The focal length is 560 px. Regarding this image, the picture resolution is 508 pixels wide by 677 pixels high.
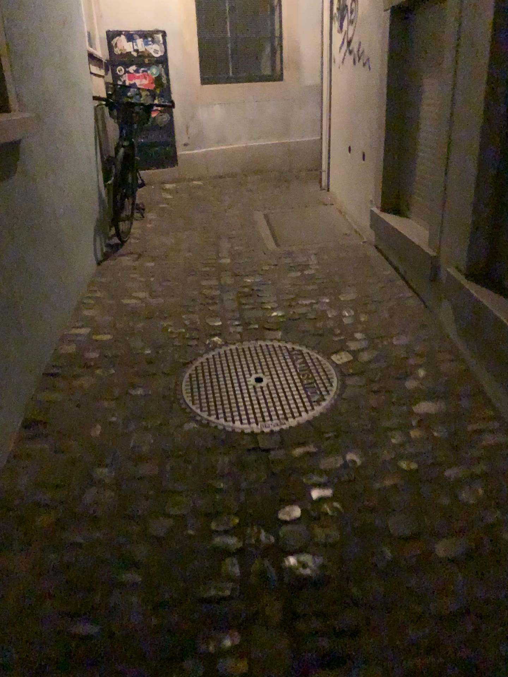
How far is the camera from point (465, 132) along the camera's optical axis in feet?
7.34

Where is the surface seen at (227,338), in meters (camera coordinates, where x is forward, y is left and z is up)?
(2.80, 0.13, -0.04)

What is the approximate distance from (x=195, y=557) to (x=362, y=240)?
2867mm

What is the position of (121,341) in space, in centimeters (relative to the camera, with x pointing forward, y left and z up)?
(275, 64, -5)

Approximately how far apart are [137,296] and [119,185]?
1377 millimetres

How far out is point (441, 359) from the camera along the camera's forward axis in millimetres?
2447

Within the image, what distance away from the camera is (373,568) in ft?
5.03

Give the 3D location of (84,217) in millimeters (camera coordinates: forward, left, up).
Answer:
(3355, 1006, 684)

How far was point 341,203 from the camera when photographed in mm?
4676

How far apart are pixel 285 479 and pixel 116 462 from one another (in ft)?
1.96

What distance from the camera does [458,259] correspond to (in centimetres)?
242

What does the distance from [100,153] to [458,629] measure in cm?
364

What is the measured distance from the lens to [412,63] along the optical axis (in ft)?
9.69

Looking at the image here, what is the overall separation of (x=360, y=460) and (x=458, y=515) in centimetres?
38

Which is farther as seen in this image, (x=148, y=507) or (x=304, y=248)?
(x=304, y=248)

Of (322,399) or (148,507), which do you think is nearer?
(148,507)

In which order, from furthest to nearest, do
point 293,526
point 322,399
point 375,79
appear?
point 375,79, point 322,399, point 293,526

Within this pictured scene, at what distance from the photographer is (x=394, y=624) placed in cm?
138

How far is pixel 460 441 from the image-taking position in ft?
6.44

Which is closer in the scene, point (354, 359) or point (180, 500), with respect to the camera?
point (180, 500)

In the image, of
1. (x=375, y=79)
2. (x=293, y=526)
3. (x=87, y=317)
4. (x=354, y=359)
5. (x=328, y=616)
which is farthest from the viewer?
(x=375, y=79)

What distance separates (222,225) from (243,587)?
3346 mm

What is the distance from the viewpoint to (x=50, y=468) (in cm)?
192
